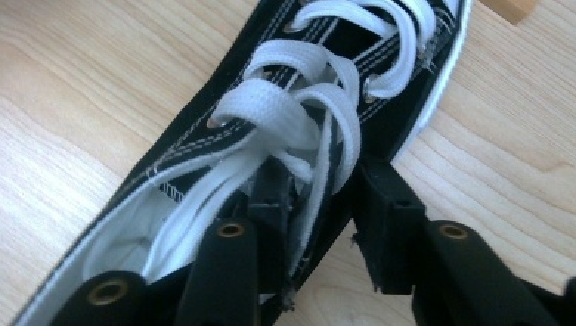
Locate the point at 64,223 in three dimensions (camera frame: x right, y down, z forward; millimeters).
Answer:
(-99, 27, 141)

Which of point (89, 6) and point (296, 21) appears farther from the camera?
point (89, 6)

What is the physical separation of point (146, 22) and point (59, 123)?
0.209 ft

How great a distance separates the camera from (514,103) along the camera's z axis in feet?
0.561

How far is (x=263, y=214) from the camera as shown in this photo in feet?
0.248

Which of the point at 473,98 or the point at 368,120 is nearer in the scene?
the point at 368,120

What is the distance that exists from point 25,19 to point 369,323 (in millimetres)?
218

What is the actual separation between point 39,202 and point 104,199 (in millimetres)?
28

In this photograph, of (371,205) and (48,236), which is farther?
(48,236)

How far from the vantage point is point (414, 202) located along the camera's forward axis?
77 mm

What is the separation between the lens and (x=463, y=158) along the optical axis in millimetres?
163

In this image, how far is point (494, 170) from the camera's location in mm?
163

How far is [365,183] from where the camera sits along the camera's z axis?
0.089 m

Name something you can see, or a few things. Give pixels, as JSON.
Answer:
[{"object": "white laces", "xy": [303, 114]}]

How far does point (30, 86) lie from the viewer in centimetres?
15.0

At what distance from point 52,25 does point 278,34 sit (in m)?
0.123

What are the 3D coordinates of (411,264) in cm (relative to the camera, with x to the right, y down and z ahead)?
(3.1, 2.5, 7.9)

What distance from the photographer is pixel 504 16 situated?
17.8cm
